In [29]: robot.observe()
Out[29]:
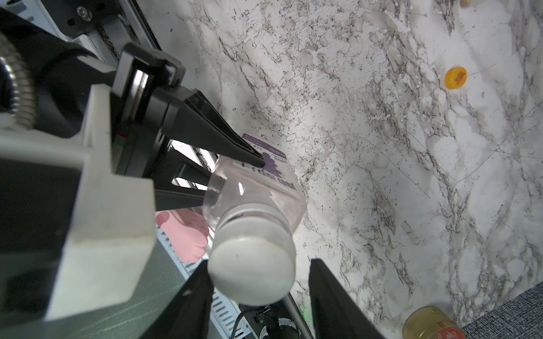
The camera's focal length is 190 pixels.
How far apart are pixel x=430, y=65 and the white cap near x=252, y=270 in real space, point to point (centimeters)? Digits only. 37.5
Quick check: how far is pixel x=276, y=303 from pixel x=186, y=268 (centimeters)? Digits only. 16.3
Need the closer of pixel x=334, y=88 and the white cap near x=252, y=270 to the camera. white cap near x=252, y=270
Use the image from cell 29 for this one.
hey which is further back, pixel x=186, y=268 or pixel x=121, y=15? pixel x=186, y=268
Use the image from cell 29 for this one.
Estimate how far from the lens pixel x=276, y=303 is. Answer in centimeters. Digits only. 33.0
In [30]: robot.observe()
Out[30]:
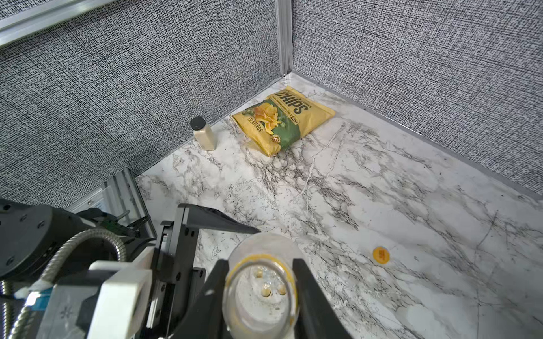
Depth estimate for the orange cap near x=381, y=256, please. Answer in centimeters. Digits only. 39.4
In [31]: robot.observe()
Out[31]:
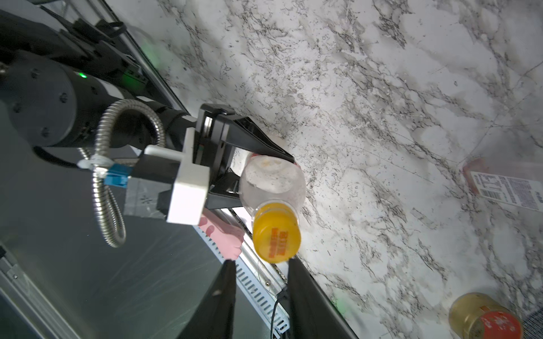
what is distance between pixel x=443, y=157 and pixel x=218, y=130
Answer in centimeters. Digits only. 41.8
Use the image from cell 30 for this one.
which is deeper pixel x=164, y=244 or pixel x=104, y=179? pixel x=104, y=179
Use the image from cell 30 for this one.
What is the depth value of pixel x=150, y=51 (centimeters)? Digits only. 52.6
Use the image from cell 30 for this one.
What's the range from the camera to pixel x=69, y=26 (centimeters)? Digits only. 41.1
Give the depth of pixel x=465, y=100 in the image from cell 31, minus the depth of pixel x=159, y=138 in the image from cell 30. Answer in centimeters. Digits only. -33.0
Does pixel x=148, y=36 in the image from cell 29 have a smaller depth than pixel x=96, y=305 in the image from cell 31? Yes
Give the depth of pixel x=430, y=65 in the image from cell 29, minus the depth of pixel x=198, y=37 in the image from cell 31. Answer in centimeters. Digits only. -6.4
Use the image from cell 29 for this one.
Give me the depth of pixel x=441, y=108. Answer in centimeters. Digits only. 30.4
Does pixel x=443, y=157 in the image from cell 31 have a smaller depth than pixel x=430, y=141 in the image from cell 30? Yes
